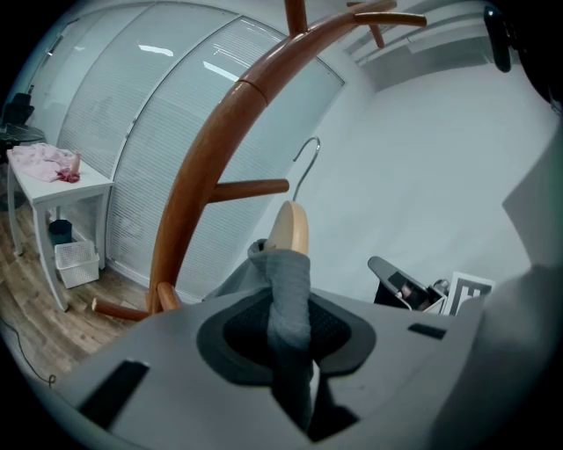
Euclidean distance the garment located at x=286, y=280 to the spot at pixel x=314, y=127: 1.074 metres
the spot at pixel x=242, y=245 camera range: 0.930 metres
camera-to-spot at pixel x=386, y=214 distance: 0.459 metres
